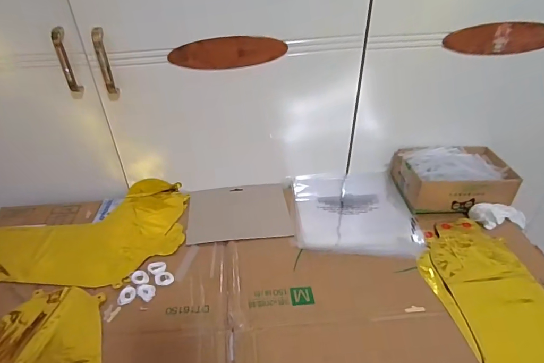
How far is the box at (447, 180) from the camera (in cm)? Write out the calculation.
Edge pixels: (392, 181), (521, 178)
True size ≈ 24.4 cm
Apparent size = √((521 - 392)² + (181 - 178)²) = 129 px
Focal length ≈ 370 px
Depth = focal length · true size / apparent size = 370 · 24.4 / 129 = 70.0 cm
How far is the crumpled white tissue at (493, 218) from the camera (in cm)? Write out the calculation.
Edge pixels: (467, 215), (526, 219)
True size ≈ 10.5 cm
Apparent size = √((526 - 467)² + (219 - 215)²) = 59 px
Depth = focal length · true size / apparent size = 370 · 10.5 / 59 = 65.8 cm
